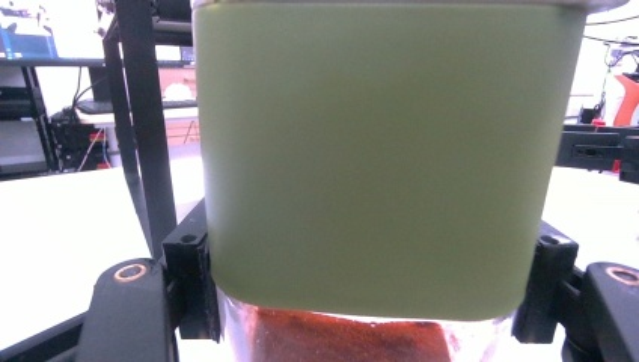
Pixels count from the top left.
Does this frame include the jar? -> yes
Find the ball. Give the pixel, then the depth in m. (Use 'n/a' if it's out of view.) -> n/a
Next: pixel [48, 95] or pixel [80, 309], which is closer to the camera? Answer in a sentence. -> Pixel [80, 309] is closer to the camera.
